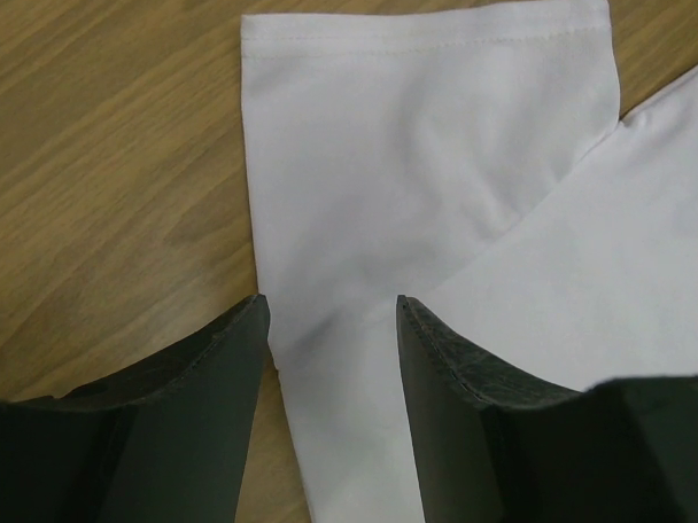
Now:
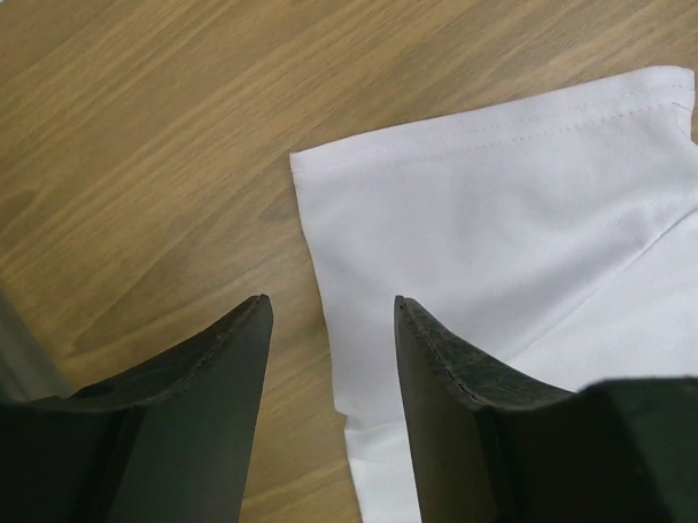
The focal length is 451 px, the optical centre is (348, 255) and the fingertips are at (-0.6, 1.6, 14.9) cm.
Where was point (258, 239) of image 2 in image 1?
[165, 265]
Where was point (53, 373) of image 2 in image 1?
out of view
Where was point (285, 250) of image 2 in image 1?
[197, 274]
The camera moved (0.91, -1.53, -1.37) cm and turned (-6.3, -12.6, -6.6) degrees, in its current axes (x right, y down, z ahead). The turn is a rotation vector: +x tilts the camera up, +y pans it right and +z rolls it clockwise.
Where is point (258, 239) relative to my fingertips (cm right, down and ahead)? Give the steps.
In image 1: (165, 265)
Lens distortion: small
With the camera's turn undone = (165, 265) rotated by (6.3, 12.6, 6.6) degrees = (275, 202)
Shift in y = 202 − 239 = -37 px
Pixels from centre = 202 − 255 = -53 px
Depth = (focal length × move down − pixels from centre × move ahead) / shift = (451 × (-1.53) − (-53) × (-1.37)) / (-37) = (-690.03 − 72.61) / (-37) = -762.64 / (-37) = 20.6 cm
Right of the camera = (x − centre x) × depth / focal length = (258 − 348) × 20.6 / 451 = -4.1 cm
Down from the camera = (y − centre y) × depth / focal length = (239 − 255) × 20.6 / 451 = -0.7 cm
Offset = (right, down, depth) − fingertips = (-4.1, -0.7, 20.6) − (-0.6, 1.6, 14.9) = (-3.5, -2.3, 5.7) cm
Would the fingertips close on that exact spot? no
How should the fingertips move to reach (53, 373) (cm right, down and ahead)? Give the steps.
In image 1: out of view, so can't triangulate
Depth ≈ 22.4 cm
Right of the camera ≈ -14.9 cm
Down from the camera ≈ 5.9 cm
Offset = (right, down, depth) − fingertips = (-14.9, 5.9, 22.4) − (-0.6, 1.6, 14.9) = (-14.3, 4.3, 7.5) cm
Would the fingertips close on that exact spot? no
